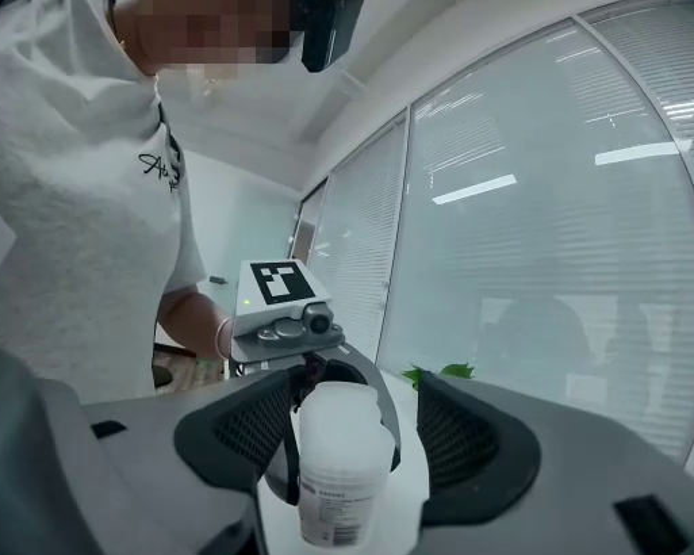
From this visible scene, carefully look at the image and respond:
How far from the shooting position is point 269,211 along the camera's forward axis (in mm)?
2527

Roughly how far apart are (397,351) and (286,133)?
3294 mm

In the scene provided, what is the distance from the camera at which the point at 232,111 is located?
2209 millimetres

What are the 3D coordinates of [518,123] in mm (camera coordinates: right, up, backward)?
(615, 549, -494)

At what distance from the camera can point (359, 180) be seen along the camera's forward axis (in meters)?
1.407

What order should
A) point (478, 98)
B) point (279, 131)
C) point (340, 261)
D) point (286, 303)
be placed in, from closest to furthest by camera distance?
point (286, 303) < point (478, 98) < point (340, 261) < point (279, 131)

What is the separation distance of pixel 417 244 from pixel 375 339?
0.456 metres

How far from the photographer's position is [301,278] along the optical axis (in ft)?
0.667

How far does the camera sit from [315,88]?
1848 millimetres

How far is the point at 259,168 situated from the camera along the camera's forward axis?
2.461 m

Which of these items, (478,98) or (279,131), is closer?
(478,98)

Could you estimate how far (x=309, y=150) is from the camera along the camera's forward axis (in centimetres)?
285.9

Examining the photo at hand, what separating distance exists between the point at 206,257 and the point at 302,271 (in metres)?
2.499

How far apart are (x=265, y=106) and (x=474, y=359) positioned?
341.5 centimetres

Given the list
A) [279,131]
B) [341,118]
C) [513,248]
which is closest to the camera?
[513,248]

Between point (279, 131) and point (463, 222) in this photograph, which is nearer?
point (463, 222)

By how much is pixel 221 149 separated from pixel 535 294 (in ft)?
10.747

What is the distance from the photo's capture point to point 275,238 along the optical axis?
255.8cm

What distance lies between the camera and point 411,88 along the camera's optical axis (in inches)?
41.37

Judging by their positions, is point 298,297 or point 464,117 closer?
point 298,297

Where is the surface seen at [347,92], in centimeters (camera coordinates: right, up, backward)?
(-0.8, 198.4, -175.3)

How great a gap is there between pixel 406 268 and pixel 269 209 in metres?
2.268

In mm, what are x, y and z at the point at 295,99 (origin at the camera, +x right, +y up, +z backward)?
(-668, 2269, -2085)
